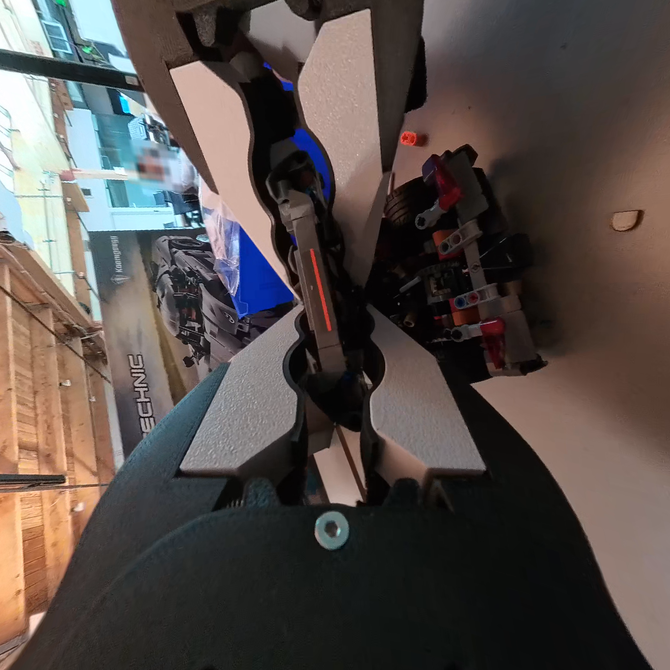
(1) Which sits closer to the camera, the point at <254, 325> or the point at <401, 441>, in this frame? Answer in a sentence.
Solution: The point at <254, 325> and the point at <401, 441> differ in depth, and the closer of them is the point at <401, 441>.
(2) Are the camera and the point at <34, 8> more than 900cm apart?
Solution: no
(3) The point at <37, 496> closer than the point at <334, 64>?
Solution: no
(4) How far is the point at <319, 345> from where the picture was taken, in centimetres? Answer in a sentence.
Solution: As far as I can tell, the point at <319, 345> is 9.6cm from the camera.
